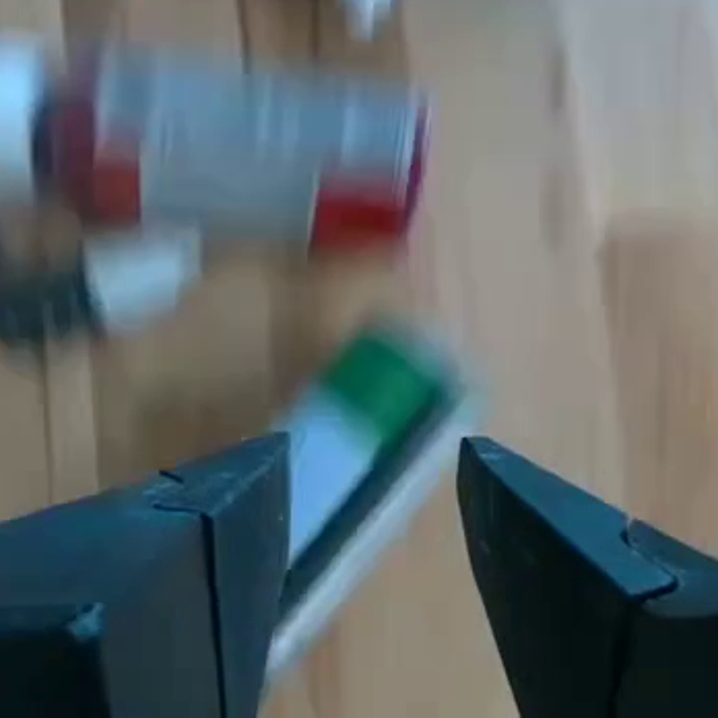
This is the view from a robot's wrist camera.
- Is the gripper going to be short of the red neighbour at x=205, y=143 even after moving 70 mm in the direction it points?
A. Yes
B. No
- B. No
- Approach-axis distance from fingertips to the green food coloring bottle at x=357, y=421, please.
A. 43 mm
B. 155 mm
C. 82 mm
- A. 43 mm
- What left/right and up/down correction puts the red neighbour at x=205, y=143 dead ahead of the jaws?
A. left 34 mm; up 47 mm
B. left 34 mm; down 47 mm
C. right 34 mm; down 47 mm
D. right 34 mm; up 47 mm
- A. left 34 mm; up 47 mm
- does the gripper's pointing line pass within 28 mm of the green food coloring bottle at x=357, y=421
A. No
B. Yes
- B. Yes
